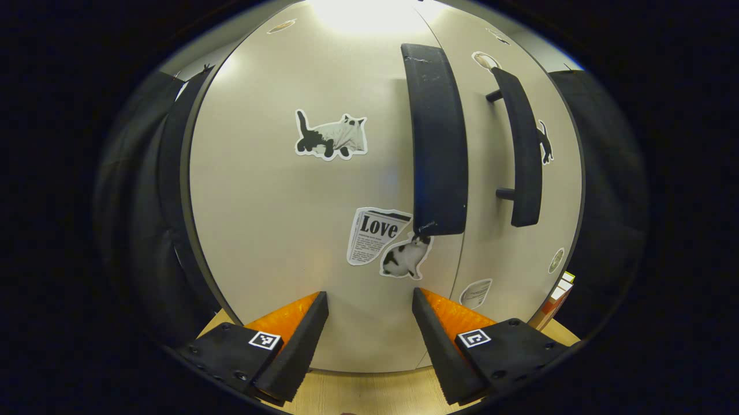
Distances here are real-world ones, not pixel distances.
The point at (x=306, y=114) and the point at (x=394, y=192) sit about 10 cm from each other.
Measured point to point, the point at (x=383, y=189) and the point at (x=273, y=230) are 9 cm apart.
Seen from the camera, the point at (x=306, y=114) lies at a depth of 12 cm.
